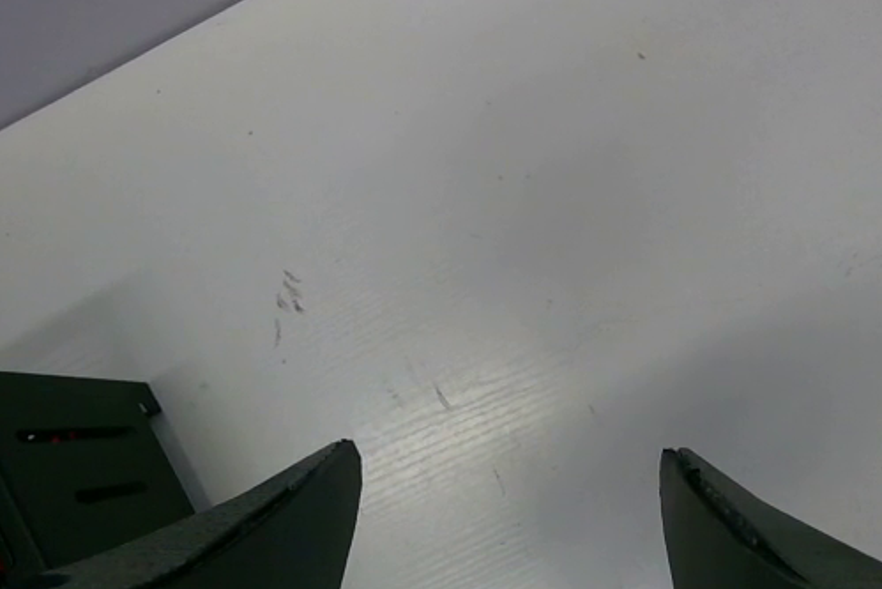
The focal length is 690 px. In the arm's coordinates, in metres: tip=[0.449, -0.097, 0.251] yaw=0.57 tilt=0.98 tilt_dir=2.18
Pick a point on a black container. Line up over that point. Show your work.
Black container: pixel (60, 443)
Spot straight below the gripper: (549, 448)
Offset right in the picture ≈ -0.213 m
Offset up in the picture ≈ 0.000 m
Picture right, in the arm's axes = (cos(yaw), sin(yaw)) = (cos(0.57), sin(0.57)) = (0.842, 0.540)
Picture up, in the arm's axes = (-sin(yaw), cos(yaw)) = (-0.540, 0.842)
Move = offset right × picture right + offset up × picture up = -0.213 × (0.842, 0.540) + 0.000 × (-0.540, 0.842) = (-0.179, -0.115) m
Goal = tip + move = (0.449, -0.097) + (-0.179, -0.115) = (0.270, -0.212) m
Distance to move = √((-0.179)² + (-0.115)²) = 0.213 m
Already lined up (within 0.02 m)? 0.213 ≥ 0.02, so no
